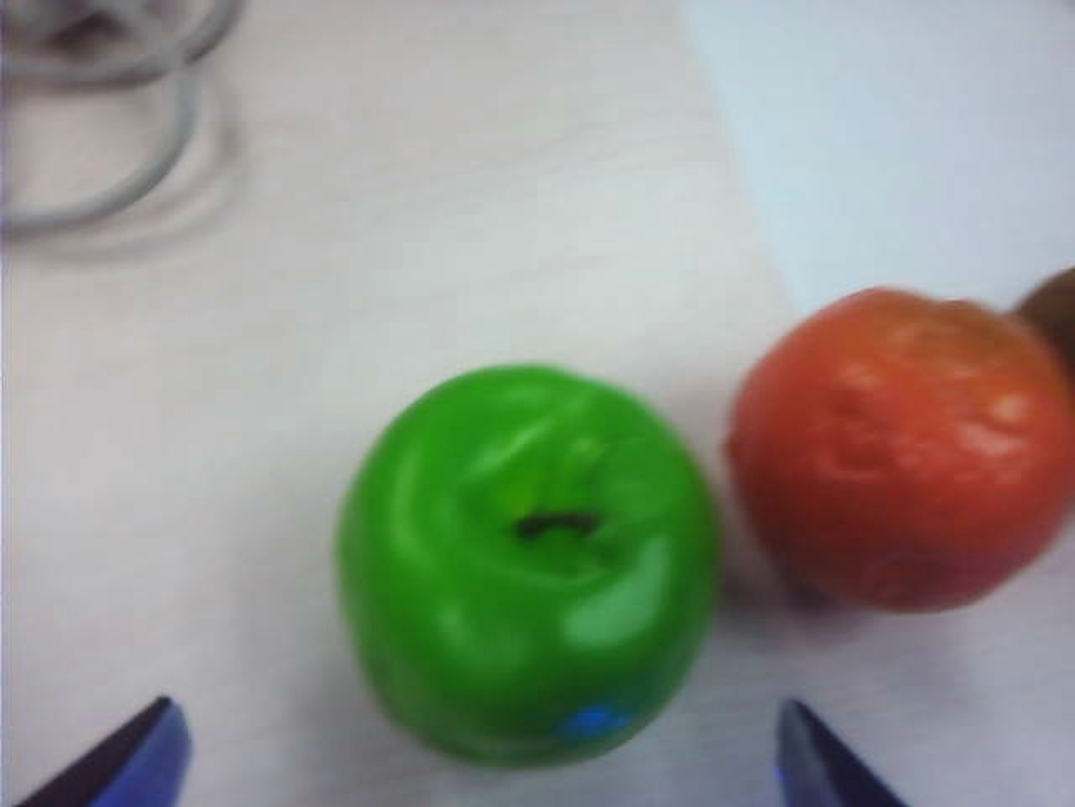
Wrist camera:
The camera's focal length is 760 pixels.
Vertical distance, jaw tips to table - 9.6 cm.
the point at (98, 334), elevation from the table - 0.0 cm.
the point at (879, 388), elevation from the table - 6.8 cm.
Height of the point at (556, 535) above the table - 6.7 cm.
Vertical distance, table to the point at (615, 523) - 6.8 cm.
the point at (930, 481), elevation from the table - 6.6 cm.
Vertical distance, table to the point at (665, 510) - 6.6 cm.
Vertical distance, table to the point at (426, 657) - 6.2 cm.
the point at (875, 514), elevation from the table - 5.7 cm.
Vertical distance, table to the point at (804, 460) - 5.4 cm.
